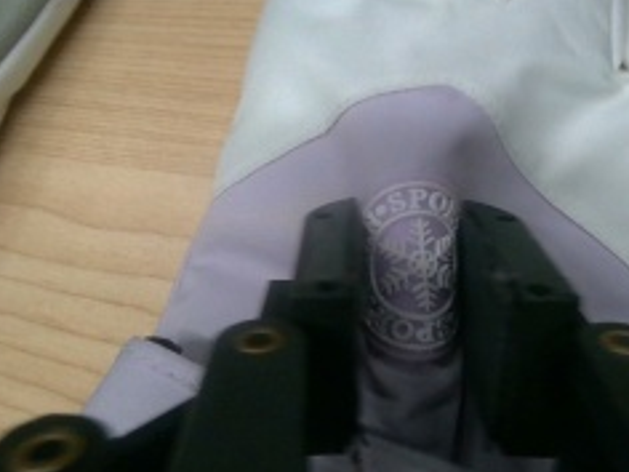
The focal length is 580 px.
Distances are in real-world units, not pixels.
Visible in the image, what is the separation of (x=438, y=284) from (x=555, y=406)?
0.025 m

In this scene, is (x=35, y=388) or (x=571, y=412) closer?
(x=571, y=412)

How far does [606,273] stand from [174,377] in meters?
0.071

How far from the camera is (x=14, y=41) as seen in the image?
0.174m

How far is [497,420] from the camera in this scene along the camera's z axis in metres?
0.076

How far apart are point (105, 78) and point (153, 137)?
3.1 cm

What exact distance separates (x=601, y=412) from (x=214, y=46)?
0.519 feet

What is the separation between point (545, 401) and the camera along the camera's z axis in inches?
2.89

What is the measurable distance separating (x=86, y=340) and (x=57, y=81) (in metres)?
0.090

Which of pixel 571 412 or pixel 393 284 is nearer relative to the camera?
pixel 571 412

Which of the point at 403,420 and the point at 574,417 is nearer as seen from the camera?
the point at 574,417

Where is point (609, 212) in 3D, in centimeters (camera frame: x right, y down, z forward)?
(5.1, -0.4, 9.6)

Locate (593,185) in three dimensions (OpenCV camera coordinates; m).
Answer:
(0.049, -0.009, 0.099)

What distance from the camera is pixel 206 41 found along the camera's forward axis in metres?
0.185

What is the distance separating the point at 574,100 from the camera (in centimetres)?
10.9

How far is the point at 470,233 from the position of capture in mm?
91

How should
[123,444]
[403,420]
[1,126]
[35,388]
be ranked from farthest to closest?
[1,126] > [35,388] > [403,420] > [123,444]

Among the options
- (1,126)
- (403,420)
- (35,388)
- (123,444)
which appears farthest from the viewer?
(1,126)

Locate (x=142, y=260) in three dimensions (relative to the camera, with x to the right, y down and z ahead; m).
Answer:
(-0.044, 0.006, 0.153)

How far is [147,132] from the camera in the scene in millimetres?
172

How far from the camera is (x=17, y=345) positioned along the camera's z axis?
5.85 inches

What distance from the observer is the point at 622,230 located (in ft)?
0.313

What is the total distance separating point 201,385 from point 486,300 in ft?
0.131
